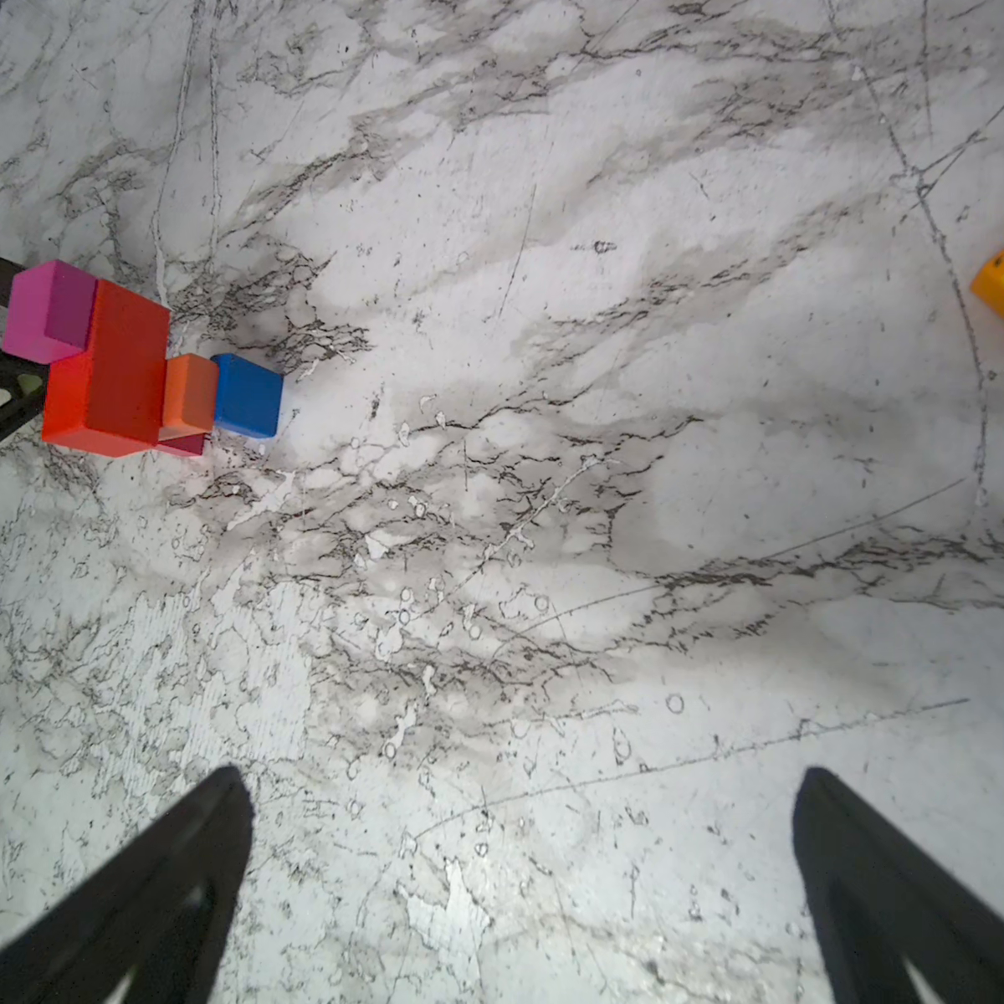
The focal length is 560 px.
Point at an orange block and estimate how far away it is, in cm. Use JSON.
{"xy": [192, 374], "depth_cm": 24.1}
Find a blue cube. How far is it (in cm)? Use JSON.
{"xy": [248, 385], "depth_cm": 26.2}
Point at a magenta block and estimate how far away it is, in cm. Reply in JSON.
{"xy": [53, 290], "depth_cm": 21.0}
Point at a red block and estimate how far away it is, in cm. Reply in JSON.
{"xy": [104, 391], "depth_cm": 22.1}
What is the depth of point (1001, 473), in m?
0.151
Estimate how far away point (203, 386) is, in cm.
24.5
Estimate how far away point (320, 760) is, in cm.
23.0
